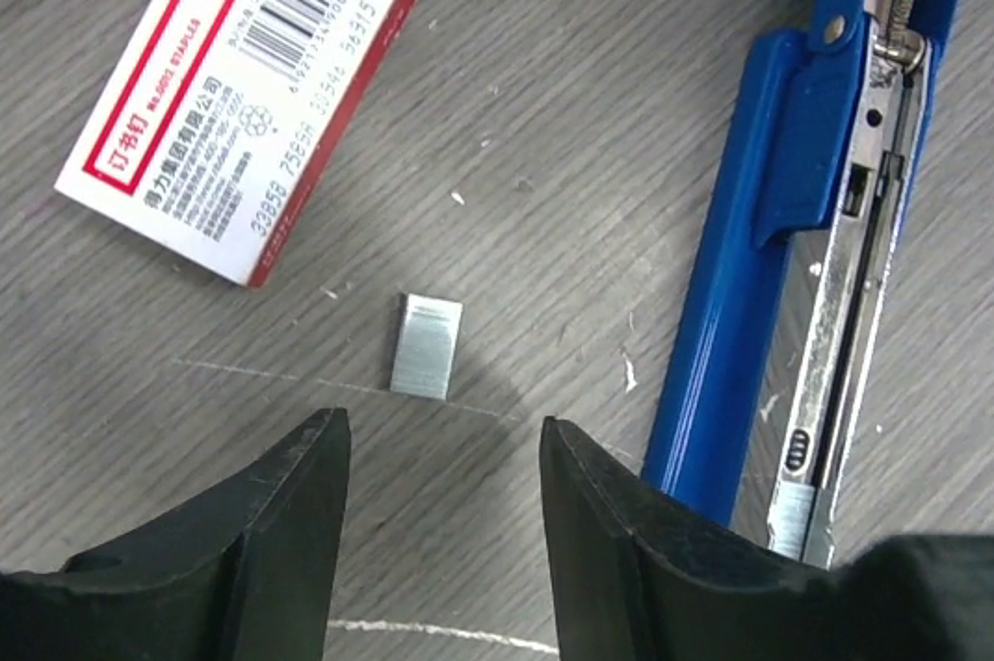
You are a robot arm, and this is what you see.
Judging from the image, the staples is about 0.8 inches long.
Looking at the red-and-white cardboard box and the staples, the one further back is the staples.
The estimated depth of the stapler from the camera is 6.5 inches.
Measured across, the staples comes to 0.5 inches.
The silver channel is at a depth of 5.9 inches.
